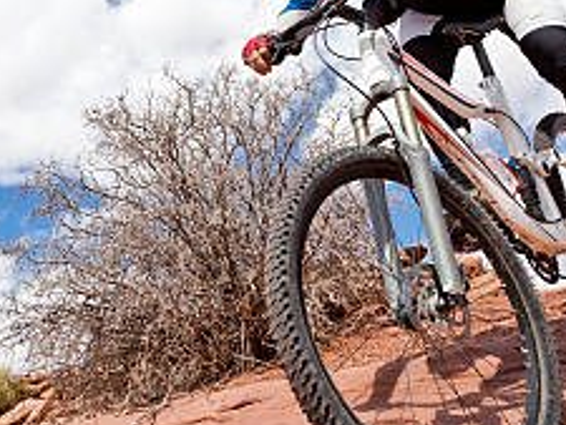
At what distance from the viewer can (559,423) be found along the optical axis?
345cm

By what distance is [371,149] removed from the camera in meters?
3.17

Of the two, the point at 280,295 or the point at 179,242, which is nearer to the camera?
the point at 280,295

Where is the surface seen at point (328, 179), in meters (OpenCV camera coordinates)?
(0.16, -0.13, 3.06)

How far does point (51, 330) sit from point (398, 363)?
160 inches

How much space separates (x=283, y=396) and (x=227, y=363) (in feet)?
6.38

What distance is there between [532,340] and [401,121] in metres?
1.04

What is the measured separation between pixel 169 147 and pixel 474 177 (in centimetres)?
458

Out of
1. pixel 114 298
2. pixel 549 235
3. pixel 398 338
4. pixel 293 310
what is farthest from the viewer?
pixel 114 298

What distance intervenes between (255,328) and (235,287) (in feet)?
1.28

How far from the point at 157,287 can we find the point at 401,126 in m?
4.29

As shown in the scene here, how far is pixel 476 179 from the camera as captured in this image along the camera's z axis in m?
3.55

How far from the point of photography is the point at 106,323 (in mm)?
7286

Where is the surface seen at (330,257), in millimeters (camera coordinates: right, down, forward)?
(407, 392, 7518)

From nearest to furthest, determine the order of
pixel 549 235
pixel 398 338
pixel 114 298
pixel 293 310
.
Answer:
pixel 293 310
pixel 549 235
pixel 398 338
pixel 114 298

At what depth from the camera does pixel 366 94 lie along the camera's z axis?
337 centimetres

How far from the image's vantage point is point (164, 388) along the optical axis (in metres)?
6.92

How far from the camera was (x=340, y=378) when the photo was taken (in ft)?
16.0

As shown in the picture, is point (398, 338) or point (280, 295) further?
point (398, 338)

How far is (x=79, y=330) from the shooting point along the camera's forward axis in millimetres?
7443

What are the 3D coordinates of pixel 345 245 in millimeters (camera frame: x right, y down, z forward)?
(542, 275, 7482)

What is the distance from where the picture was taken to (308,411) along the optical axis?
2577 mm

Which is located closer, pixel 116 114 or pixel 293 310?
pixel 293 310
